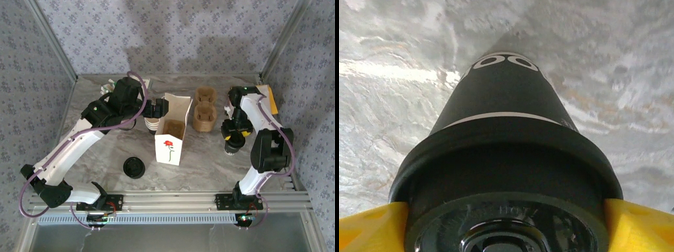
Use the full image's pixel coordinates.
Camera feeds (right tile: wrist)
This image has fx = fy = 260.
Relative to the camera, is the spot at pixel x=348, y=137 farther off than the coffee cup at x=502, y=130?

yes

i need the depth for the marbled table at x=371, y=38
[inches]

6.3

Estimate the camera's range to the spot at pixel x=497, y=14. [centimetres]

15.7

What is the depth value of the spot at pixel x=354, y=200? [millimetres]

260

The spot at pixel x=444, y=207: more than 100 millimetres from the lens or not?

no

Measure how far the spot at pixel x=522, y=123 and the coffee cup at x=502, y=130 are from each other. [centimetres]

0.7

